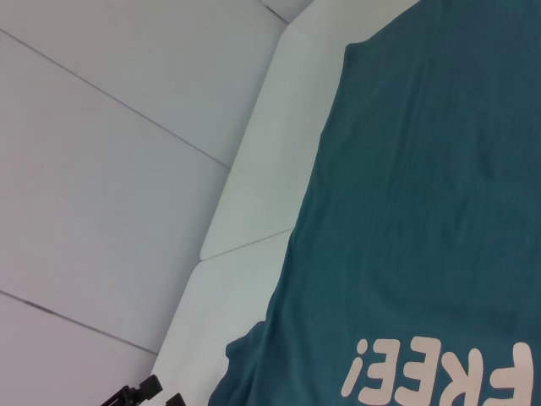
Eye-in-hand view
the surface at (486, 167)/the surface at (246, 57) farther from lens = surface at (246, 57)
the shirt located at (423, 211) z-depth (millimetres) = 467
the surface at (199, 258) range from camera (millimetres) = 952
the surface at (329, 181) depth value (millimetres) = 642
the surface at (270, 372) camera range (millimetres) = 532
the surface at (192, 142) depth (from camera) (millimetres) = 1000
camera-to-surface at (131, 360) distance (millimetres) = 868
Euclidean the shirt located at (423, 211)–the surface at (486, 167) (millimetres) = 67
